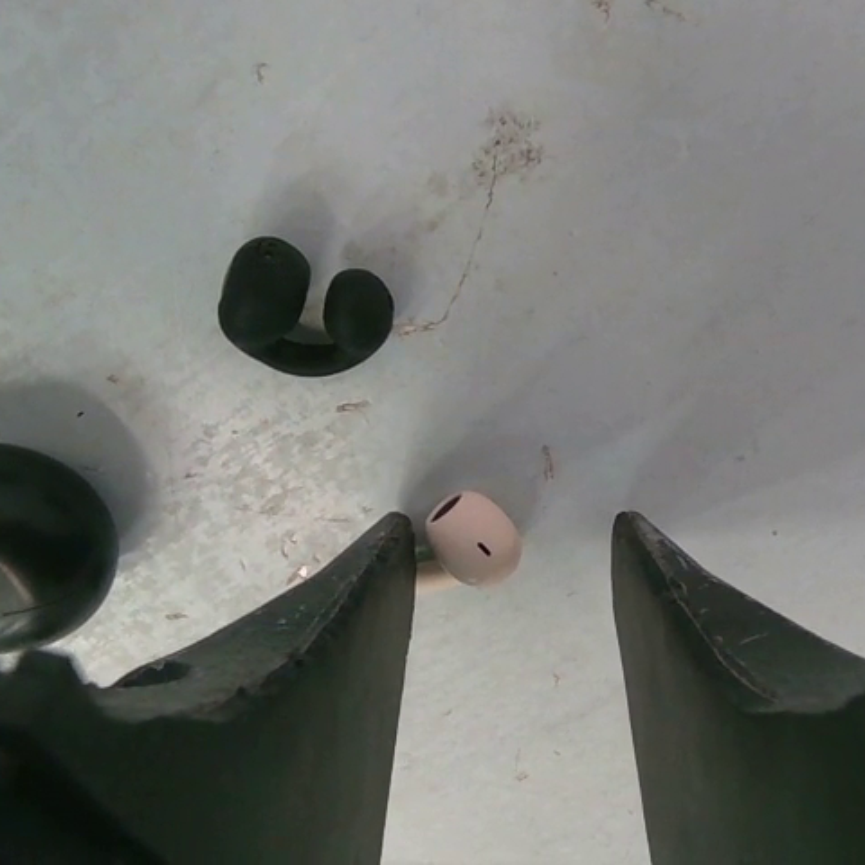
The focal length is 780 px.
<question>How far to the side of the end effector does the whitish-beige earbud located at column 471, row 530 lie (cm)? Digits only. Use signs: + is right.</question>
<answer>-0.7</answer>
